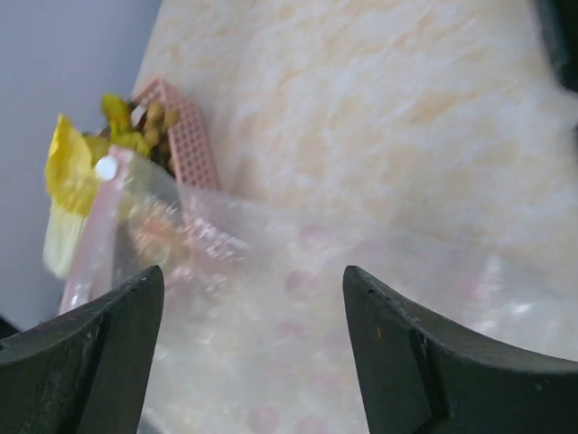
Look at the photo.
**Question:** you're the gripper. is the pink basket near (192,163) less than 84 cm from your fingertips?
**Answer:** Yes.

